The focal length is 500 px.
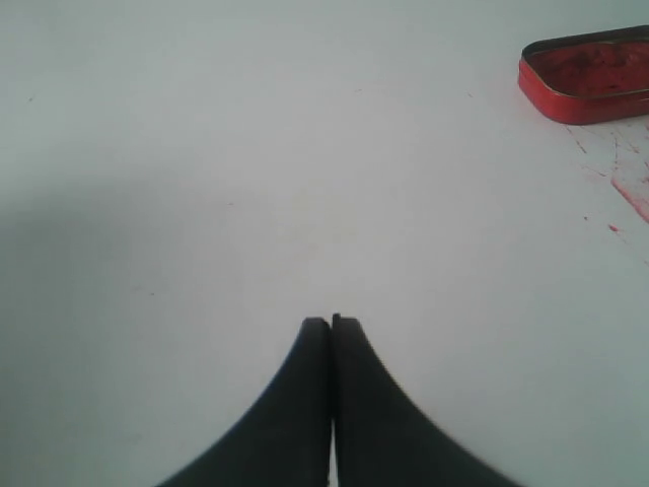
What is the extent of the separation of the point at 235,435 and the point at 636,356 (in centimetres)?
23.2

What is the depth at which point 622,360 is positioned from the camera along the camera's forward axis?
0.23 meters

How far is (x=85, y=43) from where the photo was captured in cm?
50.0

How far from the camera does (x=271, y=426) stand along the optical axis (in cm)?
7.3

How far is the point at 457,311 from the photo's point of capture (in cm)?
25.8

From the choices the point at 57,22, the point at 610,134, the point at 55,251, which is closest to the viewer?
the point at 55,251

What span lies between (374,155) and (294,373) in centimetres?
27.4

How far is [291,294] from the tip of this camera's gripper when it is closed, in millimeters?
152

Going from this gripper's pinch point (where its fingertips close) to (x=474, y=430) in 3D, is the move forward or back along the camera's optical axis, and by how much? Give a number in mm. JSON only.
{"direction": "forward", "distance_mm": 97}

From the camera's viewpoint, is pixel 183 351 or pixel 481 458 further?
pixel 183 351

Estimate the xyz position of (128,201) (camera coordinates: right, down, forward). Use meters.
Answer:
(-0.128, -0.013, 0.330)

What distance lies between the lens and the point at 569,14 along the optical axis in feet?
1.56

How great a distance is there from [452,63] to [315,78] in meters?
0.12

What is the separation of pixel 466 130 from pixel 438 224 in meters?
0.10

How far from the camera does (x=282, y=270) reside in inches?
11.12

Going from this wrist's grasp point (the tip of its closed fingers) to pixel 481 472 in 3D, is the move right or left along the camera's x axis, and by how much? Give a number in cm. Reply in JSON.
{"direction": "right", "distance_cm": 1.8}

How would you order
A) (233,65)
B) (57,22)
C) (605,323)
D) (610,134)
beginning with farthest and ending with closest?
(57,22), (233,65), (610,134), (605,323)

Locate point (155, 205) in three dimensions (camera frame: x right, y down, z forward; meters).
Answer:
(-0.109, -0.010, 0.326)

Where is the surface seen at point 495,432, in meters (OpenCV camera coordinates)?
(0.074, 0.091, 0.215)

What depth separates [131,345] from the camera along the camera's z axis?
0.26m

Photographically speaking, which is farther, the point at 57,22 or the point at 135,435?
the point at 57,22

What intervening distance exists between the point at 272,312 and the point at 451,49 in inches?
12.06

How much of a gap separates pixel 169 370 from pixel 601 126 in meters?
0.33

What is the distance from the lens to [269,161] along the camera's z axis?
1.155 ft

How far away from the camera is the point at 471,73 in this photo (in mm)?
416

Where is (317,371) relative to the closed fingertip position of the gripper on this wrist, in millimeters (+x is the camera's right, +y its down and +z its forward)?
(-3, -5, -30)

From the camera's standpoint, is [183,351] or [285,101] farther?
[285,101]
